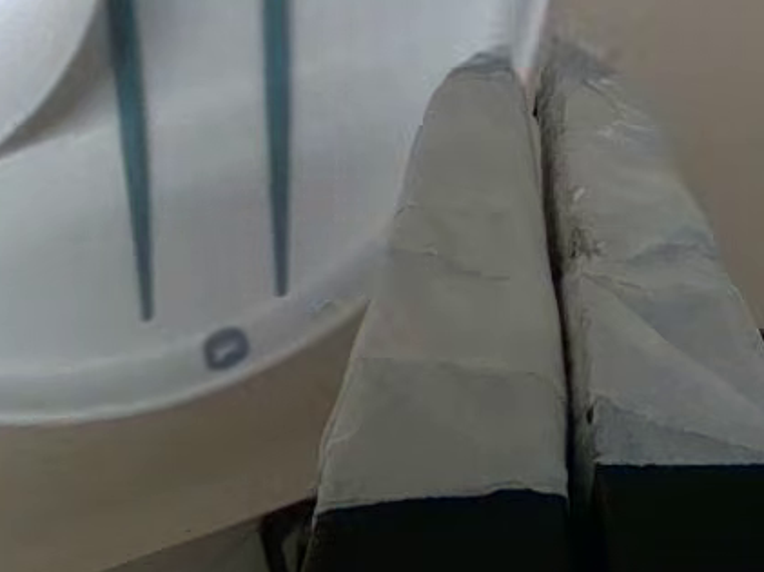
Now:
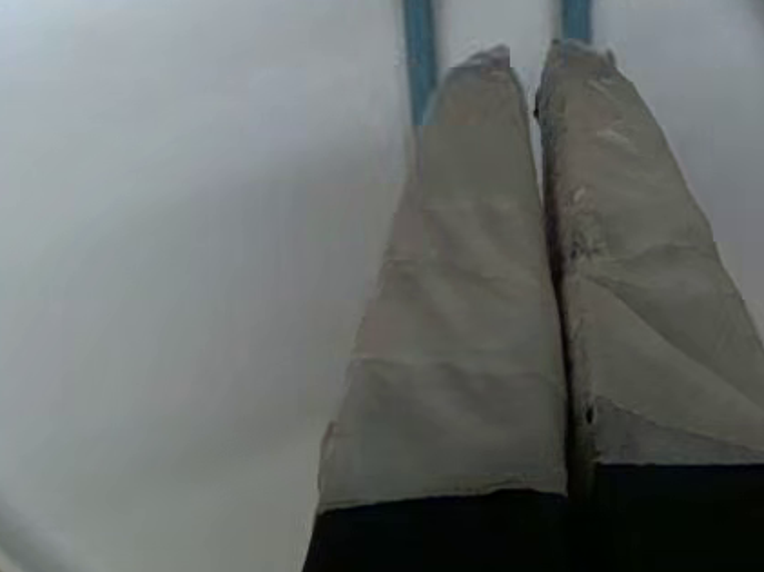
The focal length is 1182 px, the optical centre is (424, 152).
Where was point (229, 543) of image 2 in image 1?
out of view
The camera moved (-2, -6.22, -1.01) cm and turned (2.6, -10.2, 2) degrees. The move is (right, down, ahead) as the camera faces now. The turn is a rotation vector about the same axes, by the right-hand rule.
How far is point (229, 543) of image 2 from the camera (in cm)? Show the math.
Same point in image 1: out of view, so can't triangulate
Estimated depth ~ 36.5 cm
